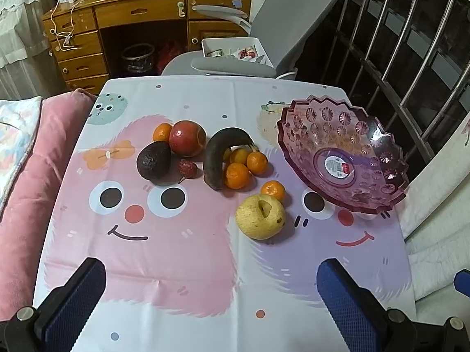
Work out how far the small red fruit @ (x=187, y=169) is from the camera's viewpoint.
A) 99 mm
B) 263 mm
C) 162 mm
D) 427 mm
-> D)
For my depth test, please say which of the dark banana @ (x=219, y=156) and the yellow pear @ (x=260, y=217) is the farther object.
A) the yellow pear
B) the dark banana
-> B)
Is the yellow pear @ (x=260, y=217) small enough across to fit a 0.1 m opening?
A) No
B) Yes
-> B)
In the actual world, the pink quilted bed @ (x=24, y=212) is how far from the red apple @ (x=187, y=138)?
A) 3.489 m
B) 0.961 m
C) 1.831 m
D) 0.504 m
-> D)
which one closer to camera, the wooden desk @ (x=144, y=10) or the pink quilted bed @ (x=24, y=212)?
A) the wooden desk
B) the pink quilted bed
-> B)
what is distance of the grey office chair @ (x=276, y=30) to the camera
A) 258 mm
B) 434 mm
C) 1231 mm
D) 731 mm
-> D)
